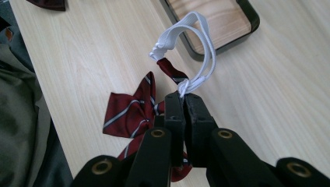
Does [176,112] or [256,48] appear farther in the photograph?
[256,48]

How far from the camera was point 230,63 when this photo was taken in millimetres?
248

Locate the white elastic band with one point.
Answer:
(206, 43)

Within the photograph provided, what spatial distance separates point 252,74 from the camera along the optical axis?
24.4cm

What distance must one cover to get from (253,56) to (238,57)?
0.070ft

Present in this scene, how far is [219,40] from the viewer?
9.52 inches

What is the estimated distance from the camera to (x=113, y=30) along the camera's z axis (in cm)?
26.6

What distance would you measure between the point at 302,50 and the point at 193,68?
15.9cm

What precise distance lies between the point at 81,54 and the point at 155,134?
0.245m

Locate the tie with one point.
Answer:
(130, 113)

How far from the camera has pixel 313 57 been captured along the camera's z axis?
24.0 cm

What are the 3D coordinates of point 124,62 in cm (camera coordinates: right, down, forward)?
(-6.2, -4.8, 25.9)

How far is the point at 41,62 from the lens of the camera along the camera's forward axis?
0.269m

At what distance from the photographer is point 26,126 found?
312mm

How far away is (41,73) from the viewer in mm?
266

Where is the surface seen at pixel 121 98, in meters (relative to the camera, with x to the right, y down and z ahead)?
(-0.063, 0.008, 0.248)

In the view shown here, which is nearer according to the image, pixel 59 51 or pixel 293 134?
pixel 293 134

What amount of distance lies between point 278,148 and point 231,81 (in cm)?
11.0

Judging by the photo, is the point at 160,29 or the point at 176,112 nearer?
the point at 176,112
